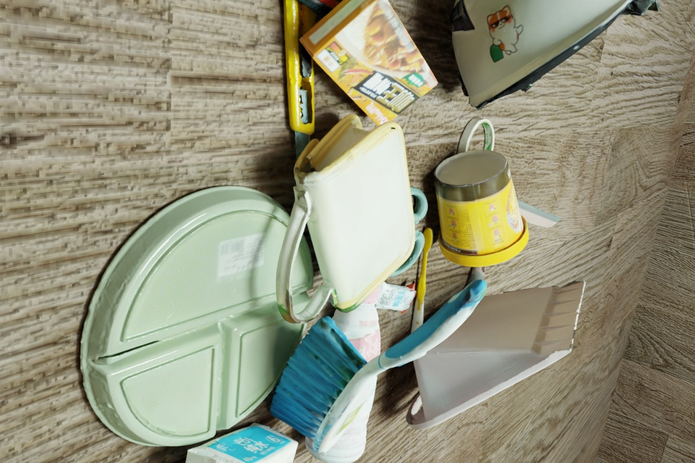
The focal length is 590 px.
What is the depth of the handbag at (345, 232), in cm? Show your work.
Edges: (349, 114), (313, 319)
True size ≈ 19.1 cm
Size in pixels = √((349 - 313)² + (319 - 114)²) = 208 px
Depth = focal length · true size / size in pixels = 590 · 19.1 / 208 = 54.2 cm
